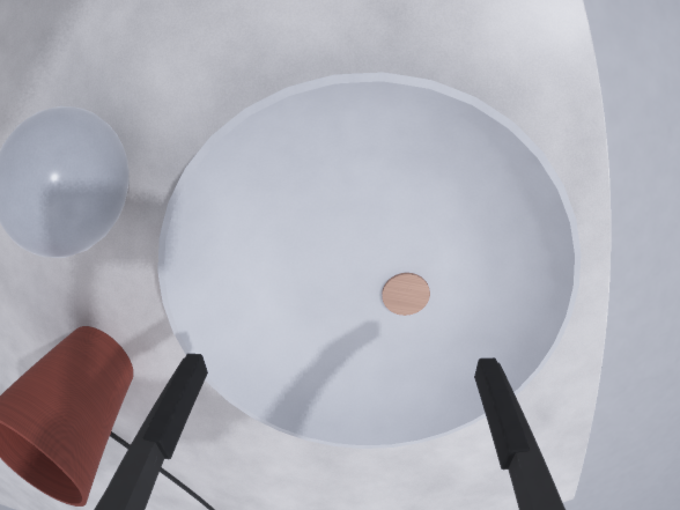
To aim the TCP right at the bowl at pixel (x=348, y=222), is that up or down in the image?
Up.
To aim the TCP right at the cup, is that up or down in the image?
Down.
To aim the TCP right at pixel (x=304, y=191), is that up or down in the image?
Up.
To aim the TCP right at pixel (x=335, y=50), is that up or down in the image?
Up.
